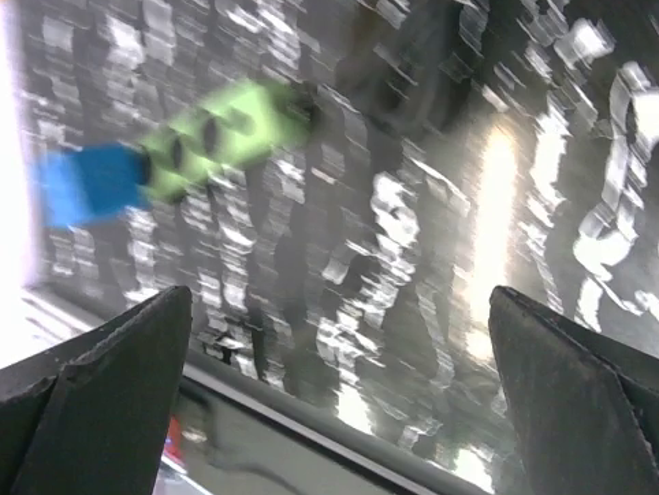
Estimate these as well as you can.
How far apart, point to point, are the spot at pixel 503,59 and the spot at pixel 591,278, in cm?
Roughly 13.2 centimeters in a straight line.
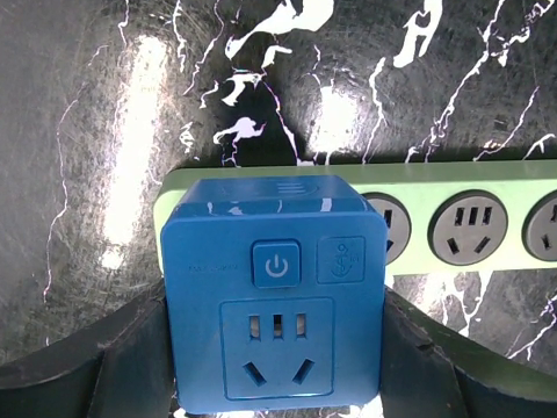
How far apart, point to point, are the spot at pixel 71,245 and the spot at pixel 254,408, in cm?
Roughly 14.1 centimeters in a straight line.
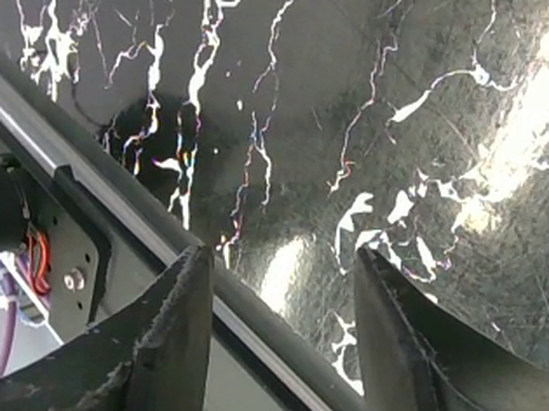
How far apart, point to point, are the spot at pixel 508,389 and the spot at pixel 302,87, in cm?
Roughly 21.8 centimeters in a straight line.
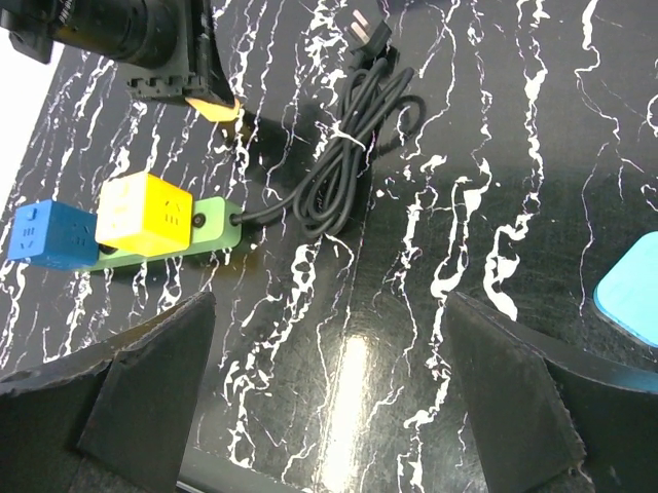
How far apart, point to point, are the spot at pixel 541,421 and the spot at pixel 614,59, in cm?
Roughly 34.5 centimeters in a straight line.
